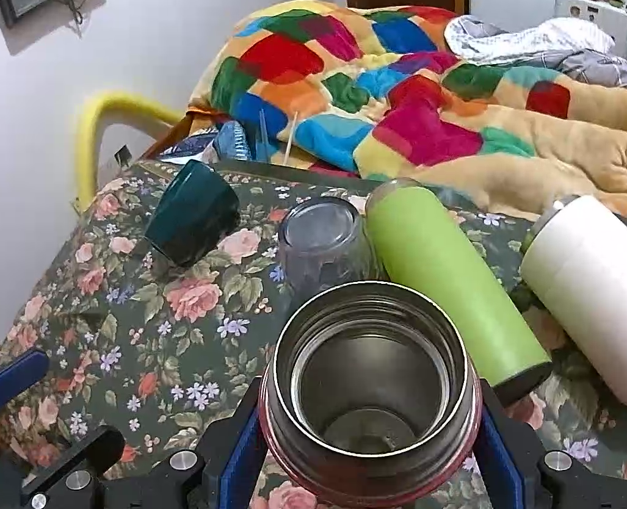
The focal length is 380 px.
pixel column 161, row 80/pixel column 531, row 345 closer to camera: Pixel column 531, row 345.
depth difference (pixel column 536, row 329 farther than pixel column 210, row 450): 16.0 cm.
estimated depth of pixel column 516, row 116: 55.7 cm.
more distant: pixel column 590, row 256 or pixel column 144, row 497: Pixel column 590, row 256.
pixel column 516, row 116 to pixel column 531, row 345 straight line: 53.2 cm.
